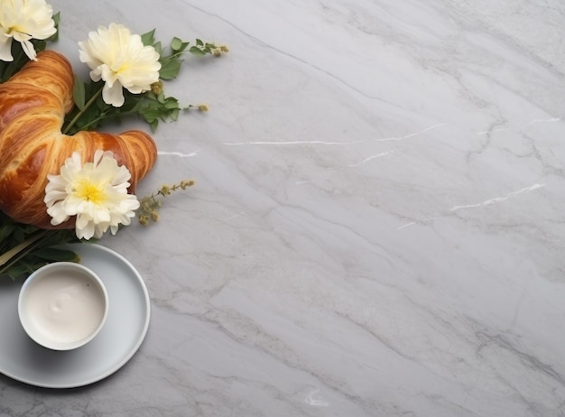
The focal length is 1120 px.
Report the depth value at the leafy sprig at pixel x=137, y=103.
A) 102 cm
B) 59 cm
A)
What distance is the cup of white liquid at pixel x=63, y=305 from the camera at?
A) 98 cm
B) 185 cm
A)
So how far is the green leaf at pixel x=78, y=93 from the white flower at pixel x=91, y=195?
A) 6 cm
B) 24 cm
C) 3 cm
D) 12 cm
D)
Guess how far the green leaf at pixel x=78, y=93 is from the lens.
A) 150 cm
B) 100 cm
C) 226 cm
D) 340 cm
B)
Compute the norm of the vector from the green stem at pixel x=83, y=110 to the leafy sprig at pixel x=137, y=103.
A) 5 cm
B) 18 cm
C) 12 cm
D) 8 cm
A)
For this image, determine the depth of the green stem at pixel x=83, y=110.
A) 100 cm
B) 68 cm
A)
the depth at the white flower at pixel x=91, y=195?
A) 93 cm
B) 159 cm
A)
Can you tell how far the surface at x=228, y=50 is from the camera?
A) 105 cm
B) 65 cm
A)
